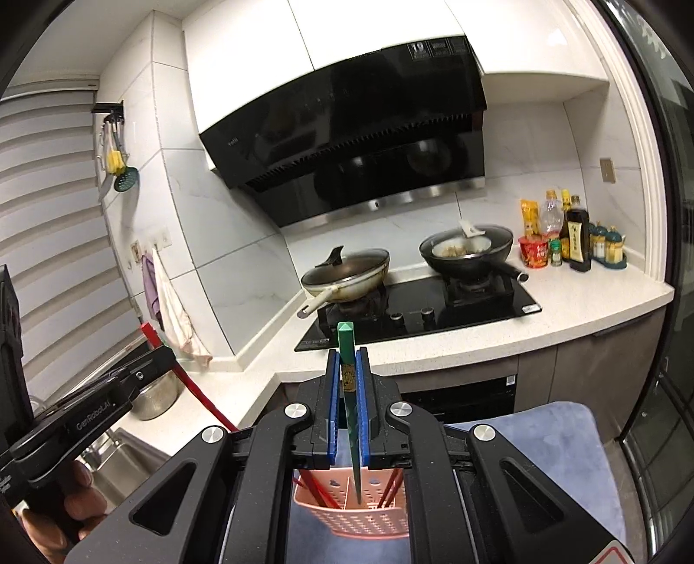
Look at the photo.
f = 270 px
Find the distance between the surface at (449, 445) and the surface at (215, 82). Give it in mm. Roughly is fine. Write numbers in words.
One thousand sixty-three millimetres

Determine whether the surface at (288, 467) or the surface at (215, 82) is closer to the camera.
The surface at (288, 467)

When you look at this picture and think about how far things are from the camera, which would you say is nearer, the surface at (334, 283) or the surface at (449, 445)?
The surface at (449, 445)

